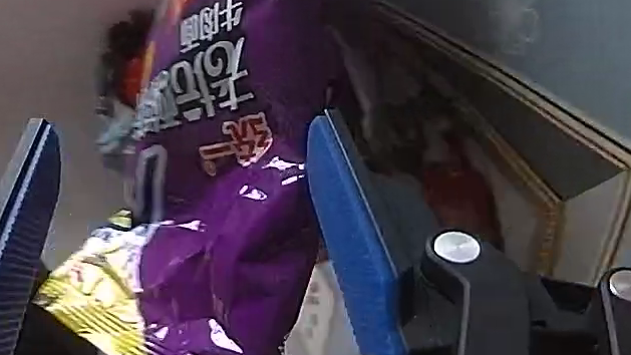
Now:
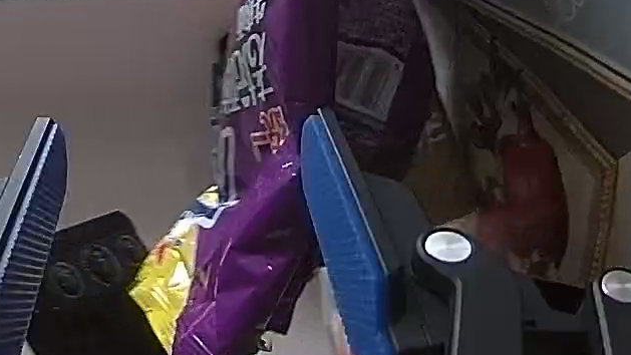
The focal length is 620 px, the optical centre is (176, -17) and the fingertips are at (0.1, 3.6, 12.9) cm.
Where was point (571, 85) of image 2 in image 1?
[514, 121]
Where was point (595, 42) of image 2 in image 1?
[545, 80]
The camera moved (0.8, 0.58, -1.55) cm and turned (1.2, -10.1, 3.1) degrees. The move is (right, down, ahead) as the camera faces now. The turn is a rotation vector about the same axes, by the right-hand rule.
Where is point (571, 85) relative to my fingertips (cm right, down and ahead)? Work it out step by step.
Match in image 1: (514, 121)
Lens distortion: too large to triangulate
Estimated depth: about 13.4 cm
Right of the camera: about 10.1 cm
Down from the camera: about 2.6 cm
From the fingertips = (right, down, depth) - fingertips = (10.1, 2.6, 13.4) - (0.1, 3.6, 12.9) = (10.0, -1.0, 0.5) cm
Between the fingers? no
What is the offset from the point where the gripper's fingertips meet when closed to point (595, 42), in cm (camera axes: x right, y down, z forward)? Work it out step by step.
Match in image 1: (545, 80)
Lens distortion: too large to triangulate
Estimated depth: about 12.2 cm
Right of the camera: about 9.9 cm
Down from the camera: about 1.4 cm
From the fingertips = (right, down, depth) - fingertips = (9.9, 1.4, 12.2) - (0.1, 3.6, 12.9) = (9.8, -2.2, -0.7) cm
Between the fingers? no
